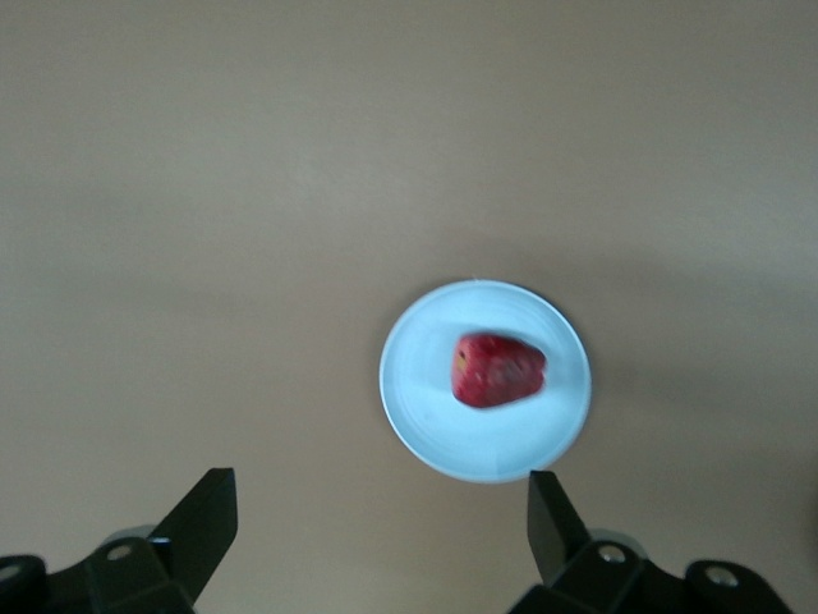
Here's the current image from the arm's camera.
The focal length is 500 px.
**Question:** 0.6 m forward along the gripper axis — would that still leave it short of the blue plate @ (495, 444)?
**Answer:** no

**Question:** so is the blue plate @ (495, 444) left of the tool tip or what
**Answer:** no

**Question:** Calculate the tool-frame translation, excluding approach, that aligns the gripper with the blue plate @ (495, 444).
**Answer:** 0.093 m right, 0.100 m down

